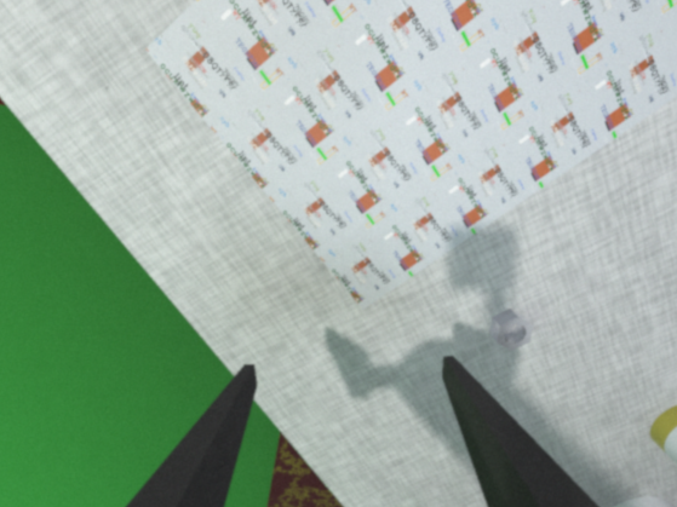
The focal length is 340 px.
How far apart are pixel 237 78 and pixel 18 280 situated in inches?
18.66

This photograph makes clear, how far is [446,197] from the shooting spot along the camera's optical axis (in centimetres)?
22.7

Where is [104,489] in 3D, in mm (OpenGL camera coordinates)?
(-294, -299, -427)

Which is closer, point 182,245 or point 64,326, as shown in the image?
point 182,245

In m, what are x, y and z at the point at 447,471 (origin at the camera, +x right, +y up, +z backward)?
(0.105, -0.209, -0.312)

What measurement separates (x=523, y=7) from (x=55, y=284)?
0.637 metres

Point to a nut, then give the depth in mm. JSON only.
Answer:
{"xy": [516, 334], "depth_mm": 257}

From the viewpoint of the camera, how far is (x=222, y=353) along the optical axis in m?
0.264

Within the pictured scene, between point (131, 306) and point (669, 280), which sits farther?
point (131, 306)

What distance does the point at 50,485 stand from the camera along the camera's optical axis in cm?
38.2

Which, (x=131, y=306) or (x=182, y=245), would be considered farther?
(x=131, y=306)

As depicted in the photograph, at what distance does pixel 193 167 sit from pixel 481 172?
0.613ft

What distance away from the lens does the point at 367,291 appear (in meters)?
0.249

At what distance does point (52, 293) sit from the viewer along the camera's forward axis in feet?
1.637

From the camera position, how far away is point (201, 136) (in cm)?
21.3

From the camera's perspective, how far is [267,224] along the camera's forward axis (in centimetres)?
23.1

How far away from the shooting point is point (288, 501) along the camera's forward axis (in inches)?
64.54

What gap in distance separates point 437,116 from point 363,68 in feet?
0.175
